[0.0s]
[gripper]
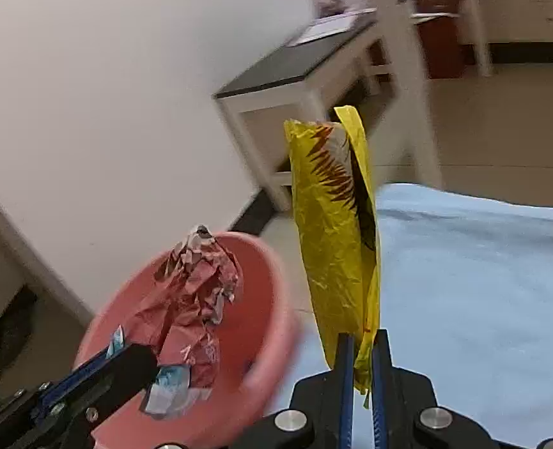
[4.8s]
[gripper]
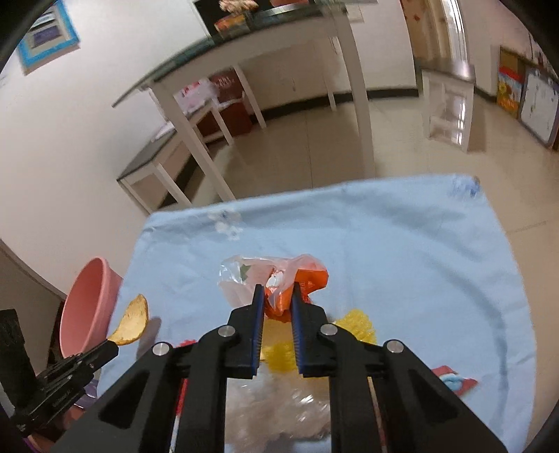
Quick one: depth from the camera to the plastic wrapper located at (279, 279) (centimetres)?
12.9 cm
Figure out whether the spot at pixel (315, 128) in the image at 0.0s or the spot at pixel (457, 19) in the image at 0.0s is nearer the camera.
the spot at pixel (315, 128) in the image at 0.0s
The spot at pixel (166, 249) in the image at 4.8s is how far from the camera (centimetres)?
28.2 cm
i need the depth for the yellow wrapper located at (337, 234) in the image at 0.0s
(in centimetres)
11.0 cm
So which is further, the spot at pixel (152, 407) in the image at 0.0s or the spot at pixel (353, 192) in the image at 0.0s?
the spot at pixel (152, 407) in the image at 0.0s
